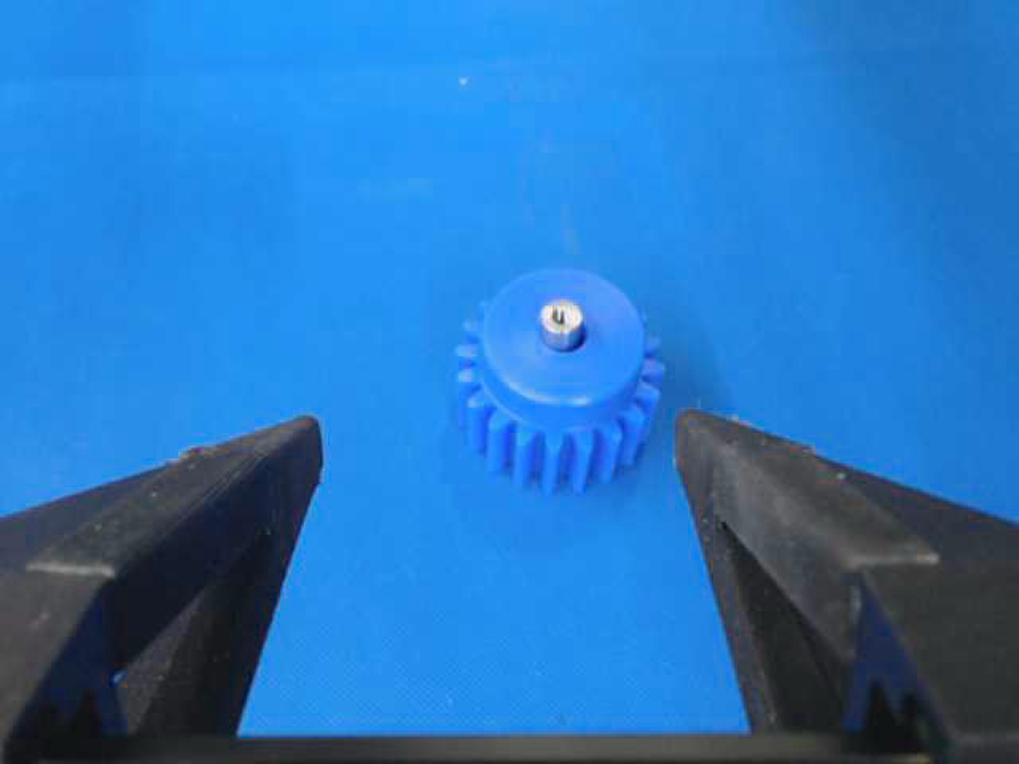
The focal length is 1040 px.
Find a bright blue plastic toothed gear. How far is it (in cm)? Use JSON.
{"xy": [558, 413], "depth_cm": 29.4}
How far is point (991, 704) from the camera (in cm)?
7.7
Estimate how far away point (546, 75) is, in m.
0.423
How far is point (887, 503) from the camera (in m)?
0.108
